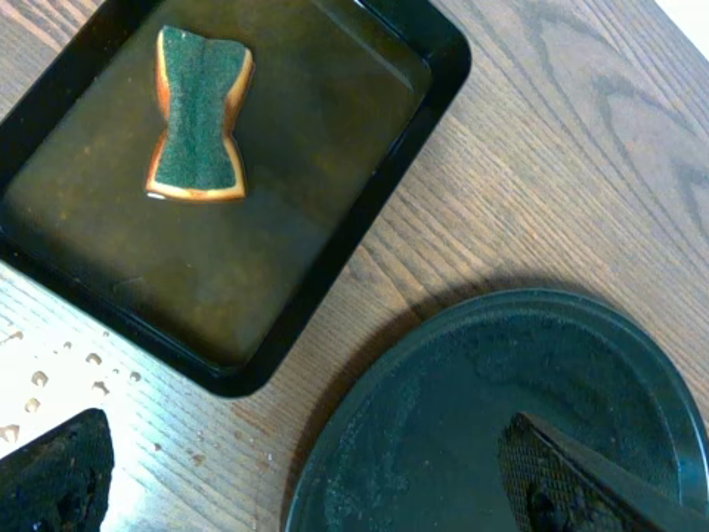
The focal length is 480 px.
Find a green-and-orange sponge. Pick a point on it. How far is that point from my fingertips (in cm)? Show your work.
Where the fingertips would meet: pixel (302, 436), depth ~ 9.5 cm
Green-and-orange sponge: pixel (200, 116), depth ~ 27.0 cm
Forward = object depth - fingertip depth = 27.0 - 9.5 = 17.5 cm
Right of the fingertips ~ -5.9 cm
Down from the fingertips ~ -11.9 cm
Distance = sqrt(forward**2 + right**2 + down**2) = sqrt(17.5**2 + (-5.9)**2 + (-11.9)**2) = 22.0 cm
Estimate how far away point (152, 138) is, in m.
0.286
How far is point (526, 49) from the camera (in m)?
0.365
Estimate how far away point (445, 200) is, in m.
0.344
